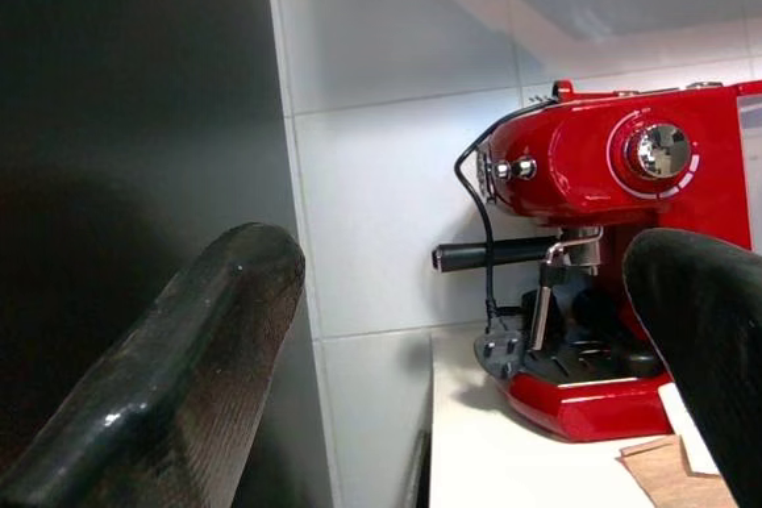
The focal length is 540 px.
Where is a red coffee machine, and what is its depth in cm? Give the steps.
Position in the image: (603, 166)
Edge pixels: (547, 427), (632, 91)
Apparent size = √((632 − 547)² + (427 − 91)²) = 347 px
True size ≈ 28.2 cm
Distance from the camera = focal length × true size ÷ apparent size = 540 × 28.2 ÷ 347 = 43.9 cm
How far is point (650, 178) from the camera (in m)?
0.414
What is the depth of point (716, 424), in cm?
7.4
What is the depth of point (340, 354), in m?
0.628
